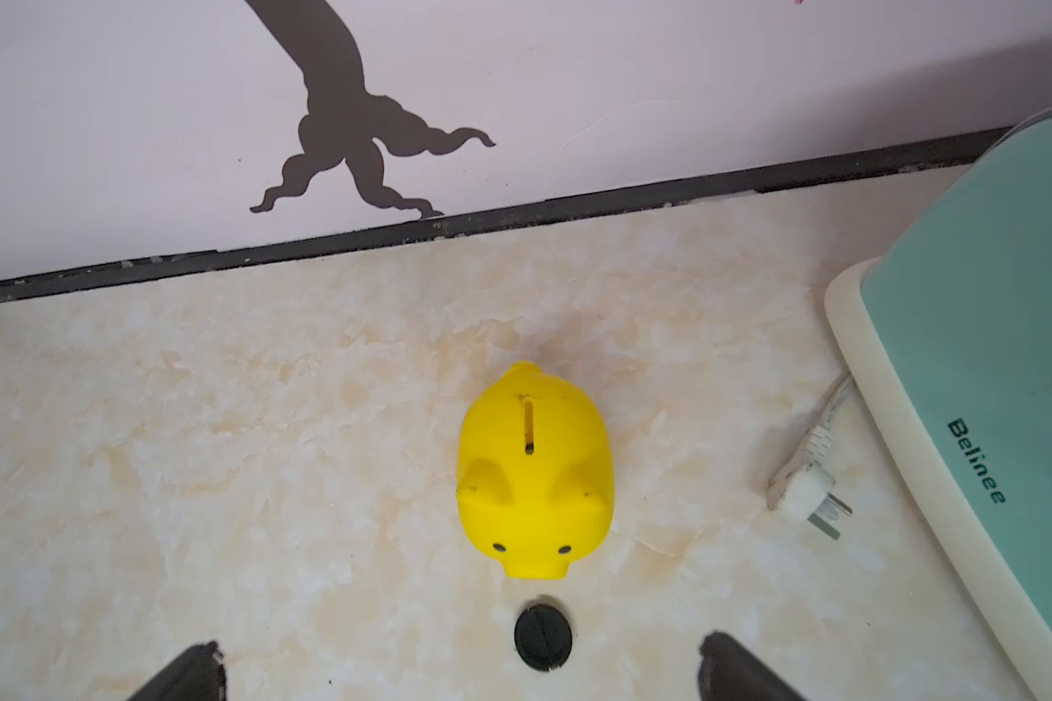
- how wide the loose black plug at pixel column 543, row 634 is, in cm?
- ~3.9 cm.
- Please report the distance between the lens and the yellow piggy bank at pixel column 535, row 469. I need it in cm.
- ~26.8 cm.
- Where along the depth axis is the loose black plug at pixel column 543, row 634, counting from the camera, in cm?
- ~32.4 cm.
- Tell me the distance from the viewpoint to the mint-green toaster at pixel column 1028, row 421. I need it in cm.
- ~23.2 cm.
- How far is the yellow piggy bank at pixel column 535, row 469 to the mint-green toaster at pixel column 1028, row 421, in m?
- ~0.233 m.
